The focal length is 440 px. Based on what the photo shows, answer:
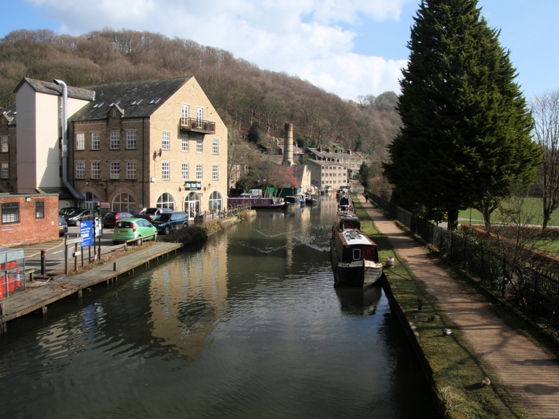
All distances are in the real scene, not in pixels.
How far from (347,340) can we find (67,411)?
24.6ft

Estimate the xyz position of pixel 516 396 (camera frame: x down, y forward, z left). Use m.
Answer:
(3.40, 7.86, -4.30)

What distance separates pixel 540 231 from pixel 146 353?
14.5 metres

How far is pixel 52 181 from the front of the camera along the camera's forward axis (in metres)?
37.4

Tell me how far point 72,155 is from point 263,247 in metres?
19.9

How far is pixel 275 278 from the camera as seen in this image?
67.0ft

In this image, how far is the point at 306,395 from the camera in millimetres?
9720

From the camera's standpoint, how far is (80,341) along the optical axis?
41.7ft

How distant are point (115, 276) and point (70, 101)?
25.6 m

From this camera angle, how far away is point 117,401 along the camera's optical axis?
9485 mm

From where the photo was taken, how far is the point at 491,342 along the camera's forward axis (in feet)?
34.4

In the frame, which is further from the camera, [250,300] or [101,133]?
[101,133]

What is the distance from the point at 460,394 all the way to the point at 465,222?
1247 inches

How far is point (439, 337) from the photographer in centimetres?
1112

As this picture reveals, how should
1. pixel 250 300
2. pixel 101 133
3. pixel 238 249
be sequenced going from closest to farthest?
pixel 250 300 → pixel 238 249 → pixel 101 133

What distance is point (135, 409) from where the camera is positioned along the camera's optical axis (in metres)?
9.18

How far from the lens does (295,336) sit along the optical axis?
43.4ft

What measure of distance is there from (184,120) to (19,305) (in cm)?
2642

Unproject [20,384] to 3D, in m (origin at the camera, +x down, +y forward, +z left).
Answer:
(3.97, 10.14, 5.86)

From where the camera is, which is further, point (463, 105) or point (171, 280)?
point (463, 105)

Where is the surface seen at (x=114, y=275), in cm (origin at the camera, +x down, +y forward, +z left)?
(279, 1874, 694)

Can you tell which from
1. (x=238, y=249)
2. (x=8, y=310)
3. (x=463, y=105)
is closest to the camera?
(x=8, y=310)

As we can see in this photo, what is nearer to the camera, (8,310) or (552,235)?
(8,310)
